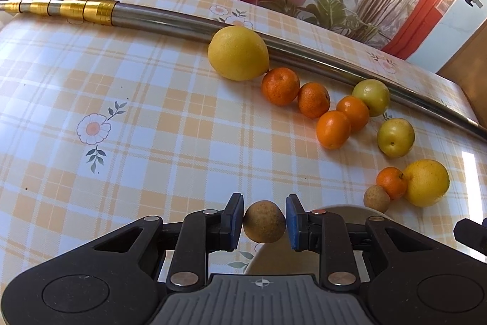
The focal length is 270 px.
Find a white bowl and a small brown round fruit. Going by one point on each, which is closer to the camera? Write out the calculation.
White bowl: pixel (276, 258), depth ≈ 17.3 cm
Small brown round fruit: pixel (264, 221), depth ≈ 13.5 cm
Compare the depths: 13.5 < 17.3
Answer: small brown round fruit
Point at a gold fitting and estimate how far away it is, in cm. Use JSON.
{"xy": [98, 11], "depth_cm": 24.0}
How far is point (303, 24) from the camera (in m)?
0.40
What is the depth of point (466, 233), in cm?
14.7
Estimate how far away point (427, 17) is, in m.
0.62
